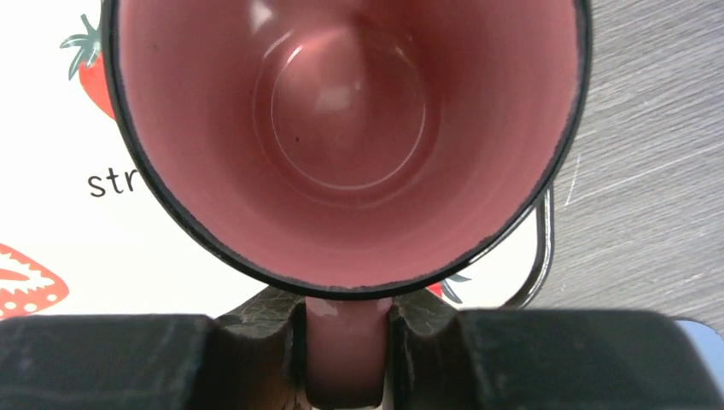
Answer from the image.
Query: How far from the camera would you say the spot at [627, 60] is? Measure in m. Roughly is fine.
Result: 0.18
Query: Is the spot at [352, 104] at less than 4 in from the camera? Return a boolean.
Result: false
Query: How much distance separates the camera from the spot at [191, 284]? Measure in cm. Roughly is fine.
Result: 20
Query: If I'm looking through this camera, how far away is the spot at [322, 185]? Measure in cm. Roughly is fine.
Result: 17
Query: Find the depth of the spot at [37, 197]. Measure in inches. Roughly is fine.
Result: 7
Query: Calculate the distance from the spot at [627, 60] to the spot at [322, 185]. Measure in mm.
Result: 164
